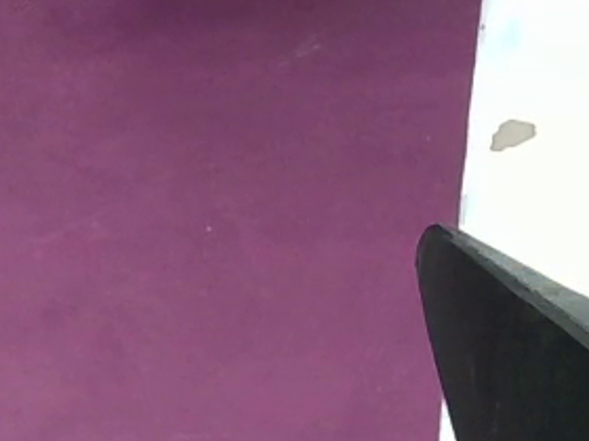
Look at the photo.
Seen from the camera, pixel x=274, y=131 lies at a depth of 192 millimeters.
Taking depth into account, pixel x=3, y=15 and pixel x=274, y=131 are 66 millimeters apart.
Looking through the camera, pixel x=198, y=219 is about 212 millimeters away.
A straight line from pixel x=352, y=238 to pixel x=440, y=238 would be 74 millimeters long.
As far as I can tell, pixel x=3, y=15 is 169 millimeters from the camera.
The range offset of pixel x=352, y=238 beyond pixel x=440, y=238 is 73 millimeters.
In camera coordinates, pixel x=148, y=97 has a depth of 185 millimeters.
The camera is separated from pixel x=312, y=431 by 278 millimeters.
